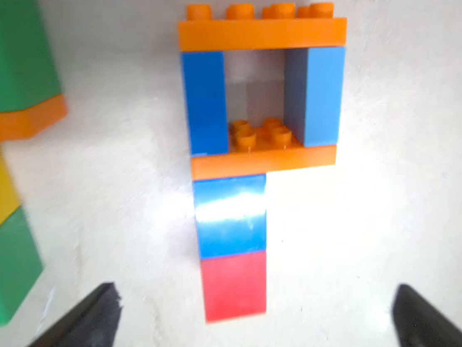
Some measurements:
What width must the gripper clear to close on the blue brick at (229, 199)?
About 3.1 cm.
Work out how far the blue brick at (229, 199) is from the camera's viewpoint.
About 12.0 cm.
